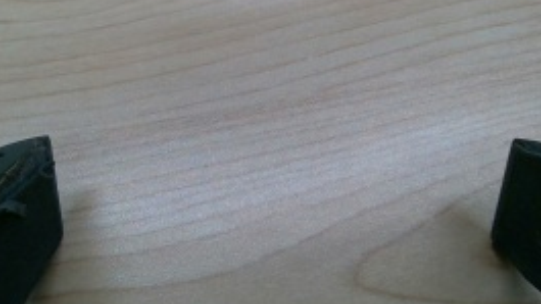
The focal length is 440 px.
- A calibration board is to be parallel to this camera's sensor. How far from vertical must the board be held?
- about 66°
